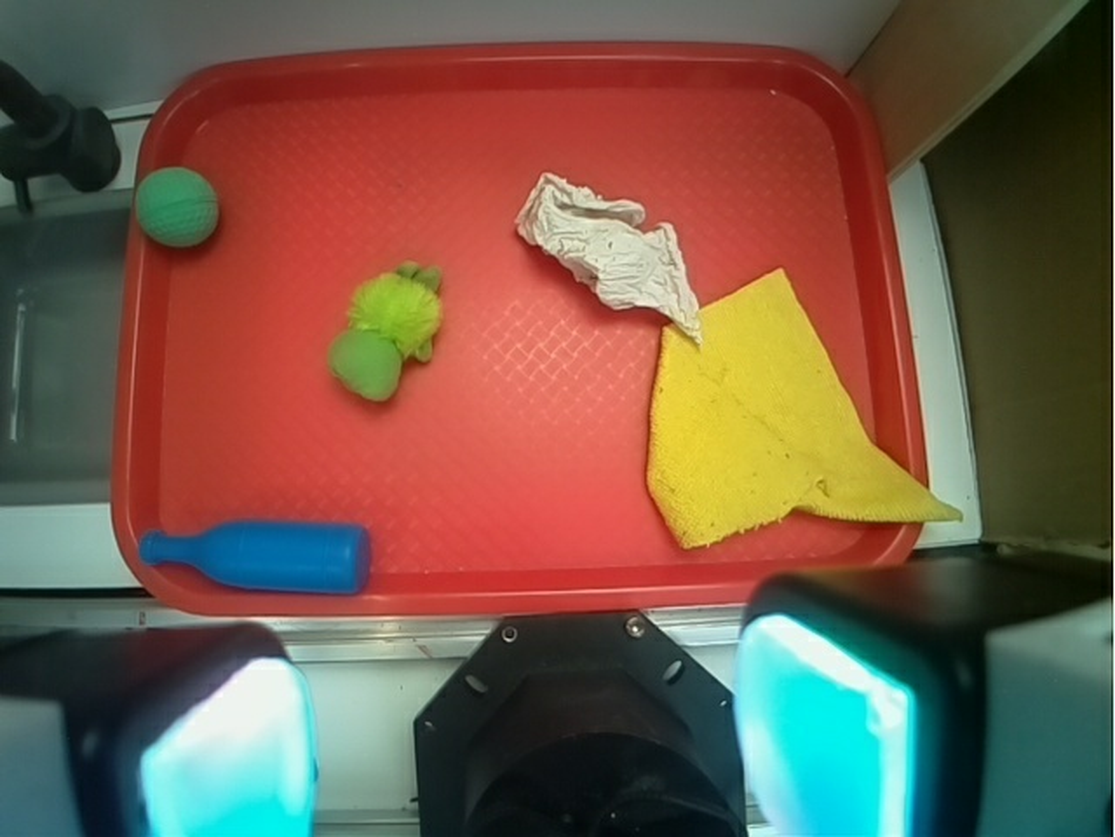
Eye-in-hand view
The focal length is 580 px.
### Measure the width of the green ball from the image. In cm, please.
It's about 4.0 centimetres across.

### Give an estimate of the distance between the green ball at pixel (176,208) and the red tray at pixel (525,142). In cm, please.
Straight line: 17.9 centimetres.

